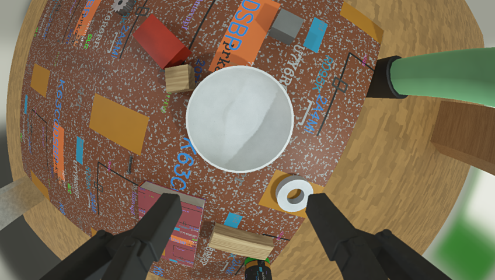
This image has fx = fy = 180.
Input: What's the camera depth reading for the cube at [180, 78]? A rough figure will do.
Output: 230 mm
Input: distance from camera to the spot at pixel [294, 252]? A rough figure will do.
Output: 1495 mm
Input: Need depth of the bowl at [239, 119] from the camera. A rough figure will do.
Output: 276 mm
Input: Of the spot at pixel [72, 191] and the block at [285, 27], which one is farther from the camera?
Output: the spot at pixel [72, 191]
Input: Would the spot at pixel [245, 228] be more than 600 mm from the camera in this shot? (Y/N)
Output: N
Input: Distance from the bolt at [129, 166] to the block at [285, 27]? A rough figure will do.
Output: 358 mm
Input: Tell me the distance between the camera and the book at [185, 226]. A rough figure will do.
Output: 290 mm
